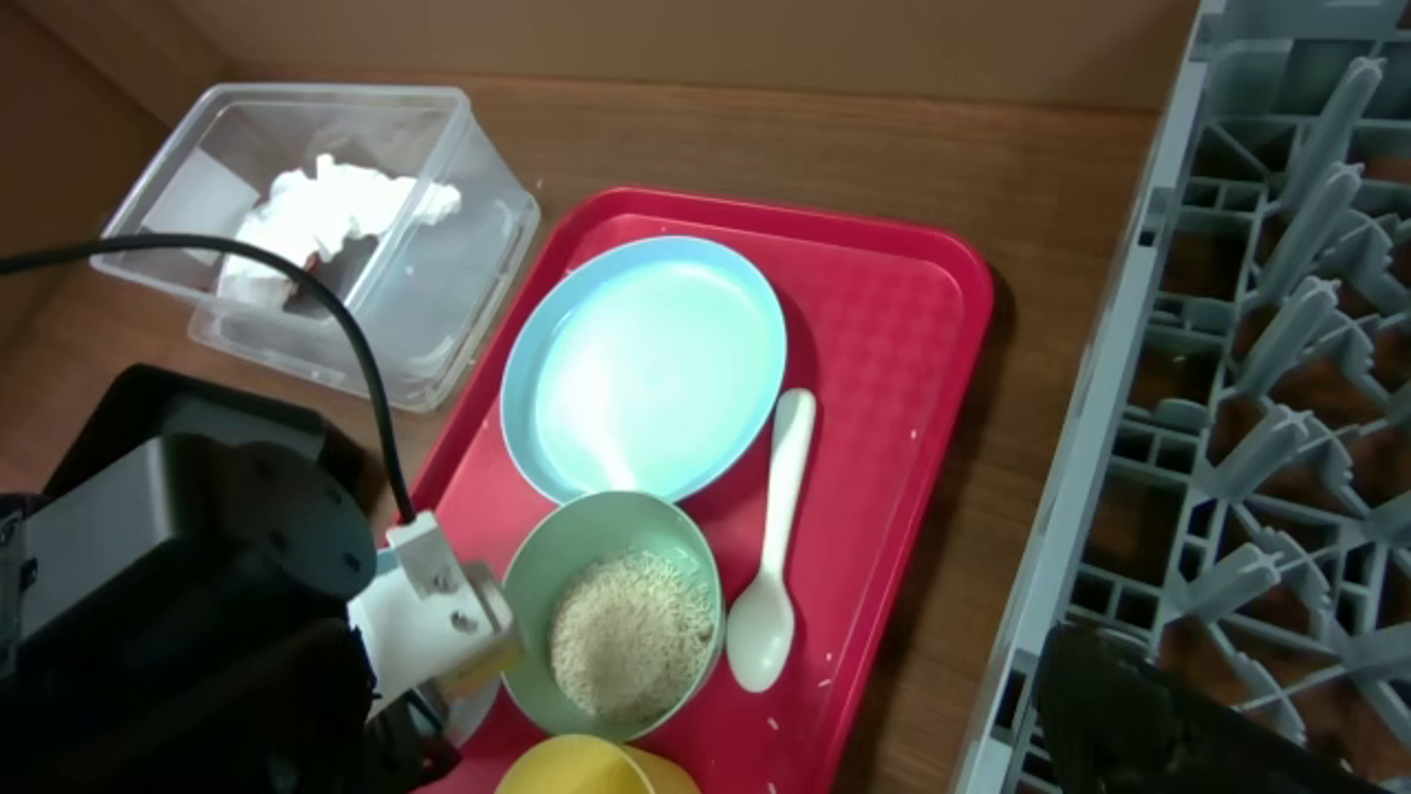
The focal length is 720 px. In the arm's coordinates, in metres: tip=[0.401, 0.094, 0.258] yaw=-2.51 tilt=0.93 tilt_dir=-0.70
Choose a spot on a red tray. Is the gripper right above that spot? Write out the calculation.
Red tray: pixel (878, 283)
Spot straight below the gripper: (879, 727)
Offset right in the picture ≈ 0.026 m
Offset up in the picture ≈ 0.237 m
Picture right, in the arm's axes = (cos(yaw), sin(yaw)) = (cos(-2.51), sin(-2.51)) = (-0.807, -0.590)
Picture up, in the arm's axes = (-sin(yaw), cos(yaw)) = (0.590, -0.807)
Move = offset right * picture right + offset up * picture up = 0.026 * (-0.807, -0.590) + 0.237 * (0.590, -0.807) = (0.119, -0.207) m
Target = tip + move = (0.401, 0.094) + (0.119, -0.207) = (0.520, -0.113) m
Length of the move = sqrt(0.119^2 + (-0.207)^2) = 0.239 m
Lined up (within 0.02 m)? 0.239 >= 0.02, so no
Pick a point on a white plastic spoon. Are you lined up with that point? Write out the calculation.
White plastic spoon: pixel (761, 614)
Spot straight below the gripper: (879, 727)
Offset right in the picture ≈ -0.051 m
Offset up in the picture ≈ 0.052 m
Picture right, in the arm's axes = (cos(yaw), sin(yaw)) = (cos(-2.51), sin(-2.51)) = (-0.807, -0.590)
Picture up, in the arm's axes = (-sin(yaw), cos(yaw)) = (0.590, -0.807)
Move = offset right * picture right + offset up * picture up = -0.051 * (-0.807, -0.590) + 0.052 * (0.590, -0.807) = (0.072, -0.012) m
Target = tip + move = (0.401, 0.094) + (0.072, -0.012) = (0.473, 0.082) m
Length of the move = sqrt(0.072^2 + (-0.012)^2) = 0.073 m
Lined up (within 0.02 m)? 0.073 >= 0.02, so no
